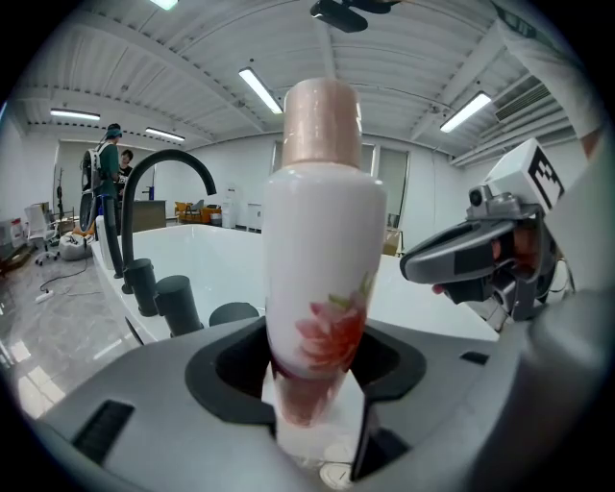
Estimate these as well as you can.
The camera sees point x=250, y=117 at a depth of 271.4 centimeters.
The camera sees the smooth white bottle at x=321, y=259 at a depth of 4.9 centimeters.
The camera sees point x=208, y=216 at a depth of 398.6 centimeters.
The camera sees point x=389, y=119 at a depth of 232.1 centimeters.
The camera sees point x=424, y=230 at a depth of 307.0 centimeters.
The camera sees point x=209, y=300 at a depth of 88.2 centimeters.
